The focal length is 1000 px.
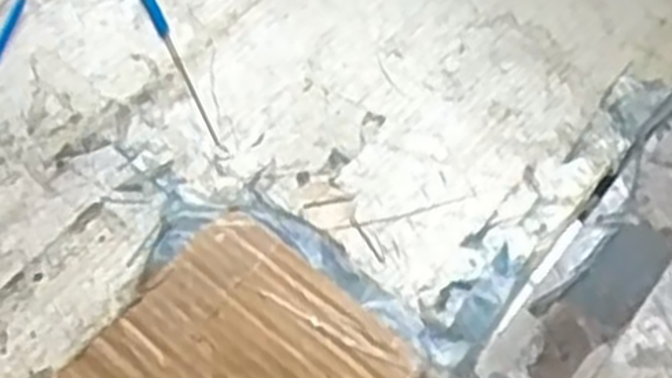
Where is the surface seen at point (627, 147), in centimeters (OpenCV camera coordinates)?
(15.1, -2.2, 52.8)

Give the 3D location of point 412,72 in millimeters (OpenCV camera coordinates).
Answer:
(42, -64, 540)

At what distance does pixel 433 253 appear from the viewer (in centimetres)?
48.1

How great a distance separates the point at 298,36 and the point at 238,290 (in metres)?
0.163

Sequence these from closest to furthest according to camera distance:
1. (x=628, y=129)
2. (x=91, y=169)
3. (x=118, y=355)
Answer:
1. (x=118, y=355)
2. (x=91, y=169)
3. (x=628, y=129)

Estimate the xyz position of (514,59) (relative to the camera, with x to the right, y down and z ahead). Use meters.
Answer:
(0.098, -0.072, 0.553)

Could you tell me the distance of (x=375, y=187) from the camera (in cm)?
49.7

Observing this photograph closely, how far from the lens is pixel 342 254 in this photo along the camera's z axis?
47.5 cm

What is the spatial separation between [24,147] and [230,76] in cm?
11.3

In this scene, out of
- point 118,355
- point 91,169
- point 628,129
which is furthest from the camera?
point 628,129

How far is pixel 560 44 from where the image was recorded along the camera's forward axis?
1.851 feet

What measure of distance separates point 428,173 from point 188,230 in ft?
0.407

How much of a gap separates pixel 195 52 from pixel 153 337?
167 millimetres

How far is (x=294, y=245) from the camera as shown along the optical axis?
1.542ft

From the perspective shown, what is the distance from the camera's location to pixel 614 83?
553 millimetres

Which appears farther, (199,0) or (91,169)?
(199,0)

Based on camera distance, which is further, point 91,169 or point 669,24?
point 669,24

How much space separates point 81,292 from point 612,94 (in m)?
0.298

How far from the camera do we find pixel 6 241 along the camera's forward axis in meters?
0.457

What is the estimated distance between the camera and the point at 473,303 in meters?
0.466

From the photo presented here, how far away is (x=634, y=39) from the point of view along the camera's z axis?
1.885 ft

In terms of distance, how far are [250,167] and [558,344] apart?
0.166 metres

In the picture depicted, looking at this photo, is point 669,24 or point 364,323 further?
point 669,24
